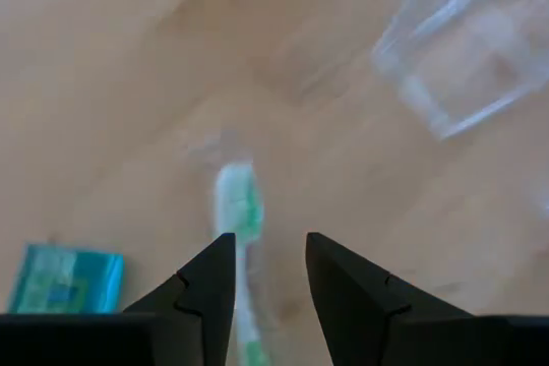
Q1. What forward advance puts the fingertips level with the green toothbrush near x=239, y=209? [meters] Round it. Just the number.
A1. 0.02

Q2. Give the horizontal offset in the image from the fingertips to the green toothbrush near x=239, y=209. [meters] Round it.
A2. 0.01 left

